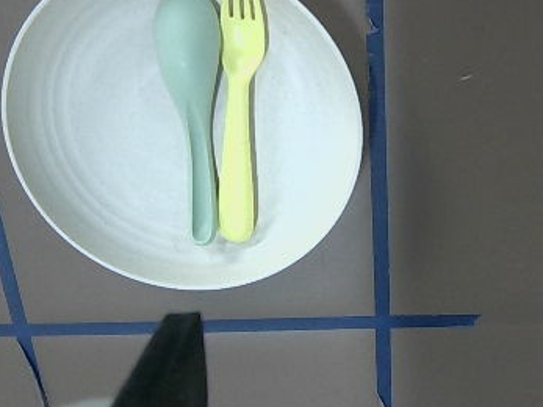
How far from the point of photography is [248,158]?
42.8 centimetres

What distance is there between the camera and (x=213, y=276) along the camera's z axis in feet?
1.49

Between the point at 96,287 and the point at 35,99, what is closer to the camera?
the point at 35,99

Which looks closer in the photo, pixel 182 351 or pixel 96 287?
pixel 182 351

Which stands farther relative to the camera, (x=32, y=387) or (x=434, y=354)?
(x=32, y=387)

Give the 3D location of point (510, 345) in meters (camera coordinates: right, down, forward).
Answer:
(0.156, 0.093, 0.471)

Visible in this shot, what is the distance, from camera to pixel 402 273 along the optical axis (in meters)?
0.46

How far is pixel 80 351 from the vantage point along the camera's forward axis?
1.698ft

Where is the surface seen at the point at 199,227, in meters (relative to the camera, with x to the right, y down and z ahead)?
(-0.042, 0.014, 0.445)

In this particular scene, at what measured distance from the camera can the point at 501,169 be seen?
0.42 meters

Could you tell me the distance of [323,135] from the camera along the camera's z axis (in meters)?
0.42

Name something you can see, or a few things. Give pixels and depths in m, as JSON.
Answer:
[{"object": "pale-yellow fork", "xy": [238, 119], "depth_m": 0.418}]

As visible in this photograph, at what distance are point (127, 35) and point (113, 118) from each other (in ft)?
0.17

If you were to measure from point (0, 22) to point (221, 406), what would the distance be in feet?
0.93

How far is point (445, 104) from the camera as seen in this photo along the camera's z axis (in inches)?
16.07

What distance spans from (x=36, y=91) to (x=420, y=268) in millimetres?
248

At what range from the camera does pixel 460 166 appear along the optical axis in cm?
42.3

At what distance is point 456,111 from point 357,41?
7.0 cm
